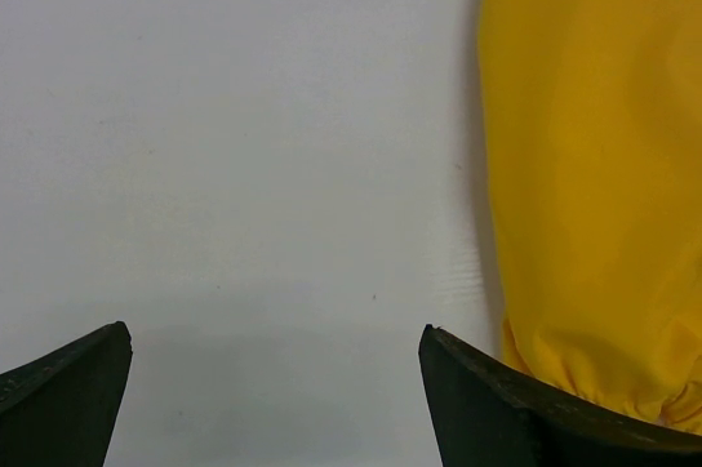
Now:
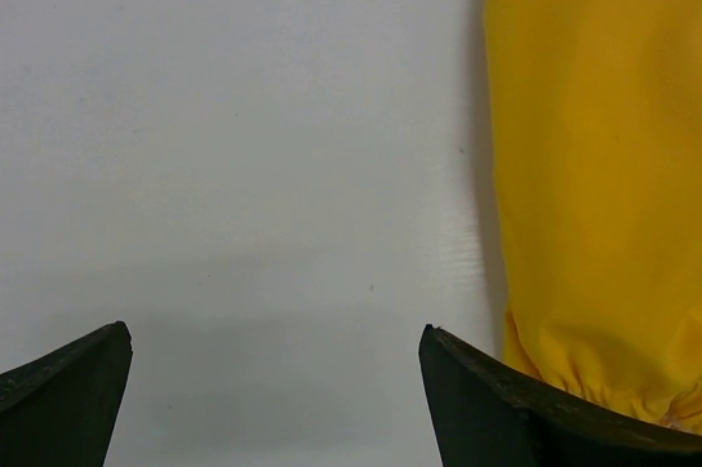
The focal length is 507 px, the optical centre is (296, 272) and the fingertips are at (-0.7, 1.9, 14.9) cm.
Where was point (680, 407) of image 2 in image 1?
[672, 410]
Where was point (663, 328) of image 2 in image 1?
[651, 332]
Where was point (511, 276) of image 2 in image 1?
[507, 285]
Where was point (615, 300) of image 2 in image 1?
[604, 306]
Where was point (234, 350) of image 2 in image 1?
[241, 365]
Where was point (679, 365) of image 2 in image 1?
[667, 368]
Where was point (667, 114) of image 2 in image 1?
[652, 126]
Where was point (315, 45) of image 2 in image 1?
[319, 69]
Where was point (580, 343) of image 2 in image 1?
[573, 349]
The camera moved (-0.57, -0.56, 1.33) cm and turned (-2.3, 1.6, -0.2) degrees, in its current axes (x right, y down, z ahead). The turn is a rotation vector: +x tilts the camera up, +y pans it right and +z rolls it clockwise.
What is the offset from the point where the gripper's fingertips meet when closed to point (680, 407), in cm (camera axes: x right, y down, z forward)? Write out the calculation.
Same point in image 1: (672, 410)
Lens distortion: small
Corrected for the turn = (672, 410) rotated by (2.3, -1.6, 0.2) degrees = (646, 387)
Disparity in x = 646 - 680 = -34 px
Pixels from centre = 646 - 296 = 350 px
Depth = (focal length · move right - pixels from centre · move ahead) / disparity = (507 · (-0.57) - 350 · 1.33) / (-34) = (-288.99 - 465.5) / (-34) = -754.49 / (-34) = 22.2 cm
Right of the camera ≈ 17.0 cm
Down from the camera ≈ 6.0 cm
From the fingertips = (right, down, depth) - fingertips = (17.0, 6.0, 22.2) - (-0.7, 1.9, 14.9) = (17.7, 4.1, 7.3) cm
Between the fingers? no
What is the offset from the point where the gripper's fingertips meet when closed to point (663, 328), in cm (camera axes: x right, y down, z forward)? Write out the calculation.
Same point in image 1: (651, 332)
Lens distortion: small
Corrected for the turn = (651, 332) rotated by (2.3, -1.6, 0.2) degrees = (629, 312)
Disparity in x = 629 - 663 = -34 px
Pixels from centre = 629 - 296 = 333 px
Depth = (focal length · move right - pixels from centre · move ahead) / disparity = (507 · (-0.57) - 333 · 1.33) / (-34) = (-288.99 - 442.89) / (-34) = -731.88 / (-34) = 21.5 cm
Right of the camera ≈ 15.8 cm
Down from the camera ≈ 2.4 cm
From the fingertips = (right, down, depth) - fingertips = (15.8, 2.4, 21.5) - (-0.7, 1.9, 14.9) = (16.5, 0.5, 6.6) cm
Between the fingers? no
